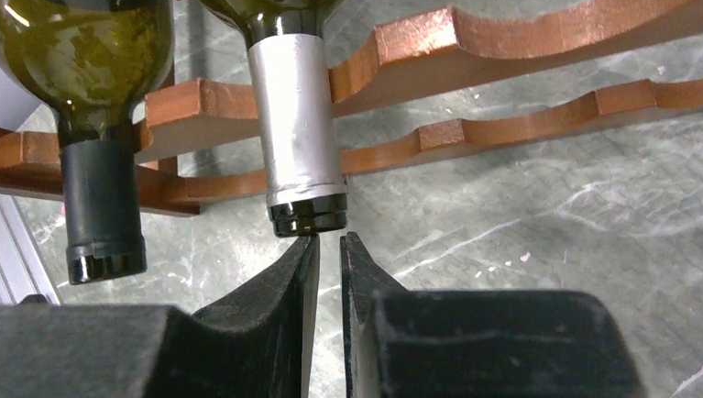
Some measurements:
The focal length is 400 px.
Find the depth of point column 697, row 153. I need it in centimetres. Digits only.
23.1
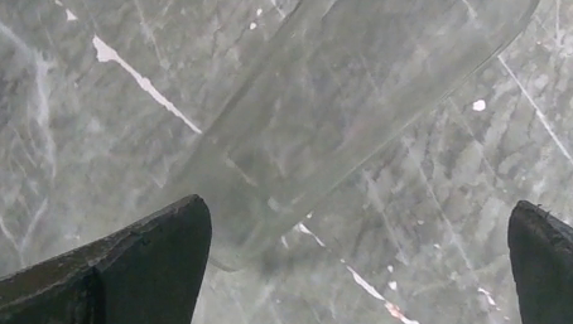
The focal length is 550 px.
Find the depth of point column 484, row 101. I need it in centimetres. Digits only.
29.6
